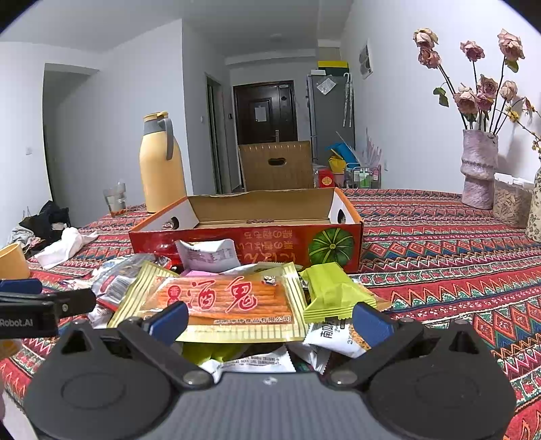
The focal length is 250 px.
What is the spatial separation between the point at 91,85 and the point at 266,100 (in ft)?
10.459

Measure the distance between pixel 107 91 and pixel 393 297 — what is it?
147.81 inches

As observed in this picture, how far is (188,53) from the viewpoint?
91.37 inches

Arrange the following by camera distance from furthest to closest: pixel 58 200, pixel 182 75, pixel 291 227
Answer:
pixel 58 200 > pixel 182 75 > pixel 291 227

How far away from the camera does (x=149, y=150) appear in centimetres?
64.4

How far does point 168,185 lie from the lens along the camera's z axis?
69.7 cm

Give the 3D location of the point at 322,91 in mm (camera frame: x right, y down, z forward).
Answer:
(622, -1879, 2643)

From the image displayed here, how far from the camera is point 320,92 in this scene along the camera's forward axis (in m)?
2.654

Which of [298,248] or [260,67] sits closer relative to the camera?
[298,248]

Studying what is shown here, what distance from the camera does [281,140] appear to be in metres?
4.617

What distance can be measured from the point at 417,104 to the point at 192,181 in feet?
8.152

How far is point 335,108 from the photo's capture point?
2715 millimetres

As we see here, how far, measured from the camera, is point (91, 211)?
3.053 metres

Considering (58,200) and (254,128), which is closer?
(58,200)

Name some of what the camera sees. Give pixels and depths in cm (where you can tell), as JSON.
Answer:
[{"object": "open red cardboard box", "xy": [247, 239], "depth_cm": 30.6}, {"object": "gold-edged orange snack packet", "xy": [220, 301], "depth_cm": 20.8}, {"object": "clear container", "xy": [511, 200]}, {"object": "lime green packet", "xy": [333, 293], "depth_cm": 19.0}]

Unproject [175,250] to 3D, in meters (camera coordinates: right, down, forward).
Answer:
(-0.129, 0.008, 0.323)

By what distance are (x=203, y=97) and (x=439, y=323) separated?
3658 mm

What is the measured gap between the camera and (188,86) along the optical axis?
2.496 meters
